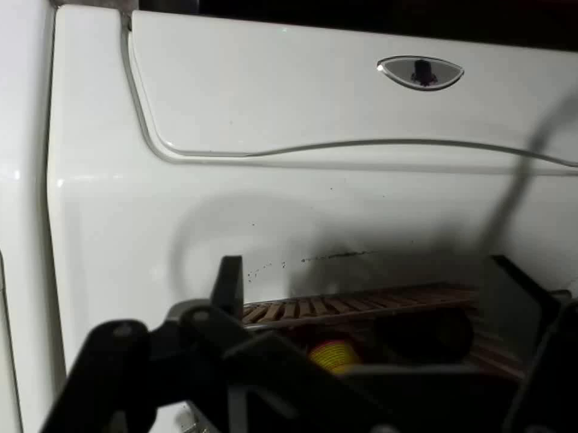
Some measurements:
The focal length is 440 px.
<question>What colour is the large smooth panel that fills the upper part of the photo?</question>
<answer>White</answer>
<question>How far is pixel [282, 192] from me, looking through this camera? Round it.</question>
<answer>about 16 in</answer>
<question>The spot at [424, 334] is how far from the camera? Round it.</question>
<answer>about 18 in</answer>
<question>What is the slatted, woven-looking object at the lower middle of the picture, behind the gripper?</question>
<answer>A basket</answer>
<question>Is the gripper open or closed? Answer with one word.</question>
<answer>Open</answer>
